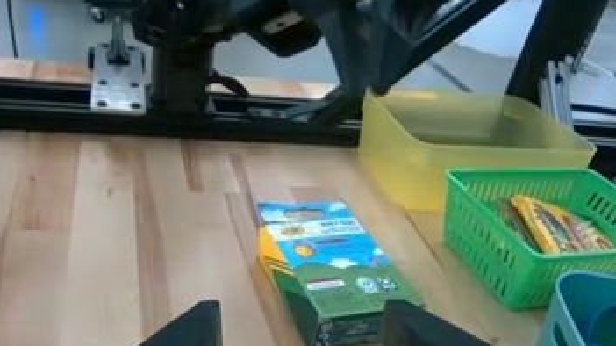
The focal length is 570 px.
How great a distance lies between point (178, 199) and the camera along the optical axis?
1.437ft

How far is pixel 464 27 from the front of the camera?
55.9 cm

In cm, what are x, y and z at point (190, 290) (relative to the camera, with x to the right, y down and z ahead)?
(-7.5, 7.4, 35.0)

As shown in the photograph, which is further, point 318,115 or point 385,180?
point 318,115

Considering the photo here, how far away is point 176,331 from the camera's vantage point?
0.086 m

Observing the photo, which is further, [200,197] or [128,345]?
[200,197]

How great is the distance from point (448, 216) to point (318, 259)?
0.137m

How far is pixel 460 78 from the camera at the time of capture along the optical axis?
11.834 ft

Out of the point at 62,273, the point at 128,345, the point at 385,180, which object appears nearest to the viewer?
the point at 128,345

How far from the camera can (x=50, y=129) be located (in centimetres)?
48.8

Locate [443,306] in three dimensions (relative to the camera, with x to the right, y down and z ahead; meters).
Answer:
(0.091, 0.091, 0.390)

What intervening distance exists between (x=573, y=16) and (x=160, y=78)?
0.395 meters

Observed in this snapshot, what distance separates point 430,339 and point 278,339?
255mm

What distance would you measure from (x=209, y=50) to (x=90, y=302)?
0.268 m

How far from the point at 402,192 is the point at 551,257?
148mm

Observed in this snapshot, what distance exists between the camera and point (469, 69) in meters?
3.757

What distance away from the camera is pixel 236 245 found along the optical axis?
1.321 feet

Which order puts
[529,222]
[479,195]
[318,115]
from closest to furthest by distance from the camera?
[529,222] < [479,195] < [318,115]

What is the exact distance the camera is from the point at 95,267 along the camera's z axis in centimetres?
35.0

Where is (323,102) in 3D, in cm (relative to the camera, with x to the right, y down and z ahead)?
(1.4, -6.7, 56.5)

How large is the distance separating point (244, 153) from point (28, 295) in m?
0.252

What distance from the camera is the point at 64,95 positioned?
0.525 meters

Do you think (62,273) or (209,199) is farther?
(209,199)
